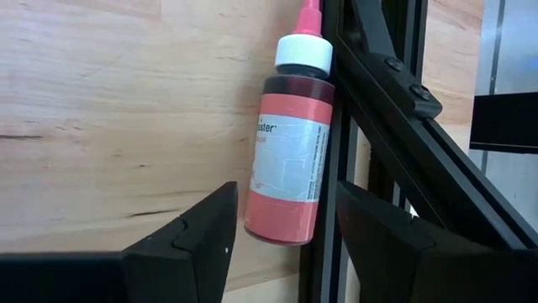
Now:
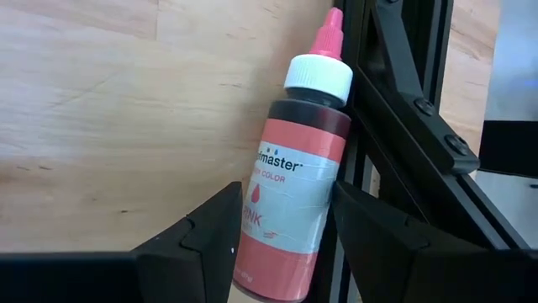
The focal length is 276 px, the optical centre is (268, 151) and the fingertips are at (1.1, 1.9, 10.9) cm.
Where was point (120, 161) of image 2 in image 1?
[138, 124]
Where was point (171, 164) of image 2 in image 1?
[180, 127]
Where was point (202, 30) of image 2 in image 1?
[198, 11]
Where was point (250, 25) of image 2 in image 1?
[239, 5]
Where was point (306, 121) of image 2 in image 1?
[296, 92]
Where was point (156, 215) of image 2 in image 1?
[170, 170]
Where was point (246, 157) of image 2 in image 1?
[244, 121]
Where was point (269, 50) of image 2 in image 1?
[259, 26]
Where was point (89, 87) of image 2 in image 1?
[109, 62]
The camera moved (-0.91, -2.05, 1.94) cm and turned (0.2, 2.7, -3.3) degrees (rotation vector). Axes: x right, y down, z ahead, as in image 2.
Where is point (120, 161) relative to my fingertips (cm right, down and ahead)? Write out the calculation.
Same point in image 1: (138, 124)
Lens distortion: small
With the camera's turn undone = (138, 124) rotated by (-0.2, -2.7, 3.3) degrees = (124, 116)
Shift in y = 116 - 161 = -45 px
Pixels from centre = 116 - 151 = -35 px
Depth = (focal length * move down - pixels from centre * move ahead) / shift = (276 * (-2.05) - (-35) * 1.94) / (-45) = (-565.8 - (-67.9)) / (-45) = -497.9 / (-45) = 11.1 cm
Right of the camera = (x - centre x) * depth / focal length = (120 - 268) * 11.1 / 276 = -6.0 cm
Down from the camera = (y - centre y) * depth / focal length = (161 - 151) * 11.1 / 276 = 0.4 cm
From the fingertips = (right, down, depth) - fingertips = (-6.0, 0.4, 11.1) - (1.1, 1.9, 10.9) = (-7.1, -1.5, 0.2) cm
If I closed now, would that point be between the fingertips? no
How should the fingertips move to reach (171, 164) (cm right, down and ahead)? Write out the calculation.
Same point in image 1: (180, 127)
Lens distortion: small
With the camera's turn undone = (180, 127) rotated by (-0.2, -2.7, 3.3) degrees = (167, 122)
Shift in y = 122 - 164 = -42 px
Pixels from centre = 122 - 151 = -29 px
Depth = (focal length * move down - pixels from centre * move ahead) / shift = (276 * (-2.05) - (-29) * 1.94) / (-42) = (-565.8 - (-56.26)) / (-42) = -509.54 / (-42) = 12.1 cm
Right of the camera = (x - centre x) * depth / focal length = (171 - 268) * 12.1 / 276 = -4.3 cm
Down from the camera = (y - centre y) * depth / focal length = (164 - 151) * 12.1 / 276 = 0.6 cm
From the fingertips = (right, down, depth) - fingertips = (-4.3, 0.6, 12.1) - (1.1, 1.9, 10.9) = (-5.4, -1.3, 1.2) cm
If I closed now, would that point be between the fingertips? no
